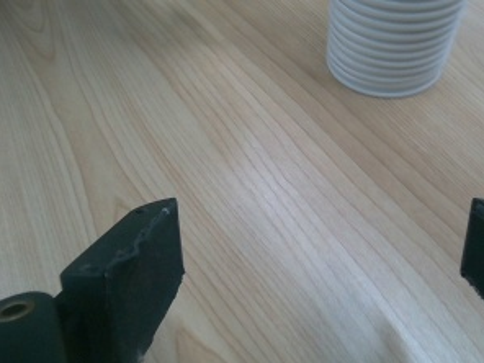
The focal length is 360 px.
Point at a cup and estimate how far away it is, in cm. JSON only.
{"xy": [391, 36], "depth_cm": 17.5}
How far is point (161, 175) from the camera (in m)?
0.18
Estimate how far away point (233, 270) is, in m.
0.15
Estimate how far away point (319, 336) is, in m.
0.14
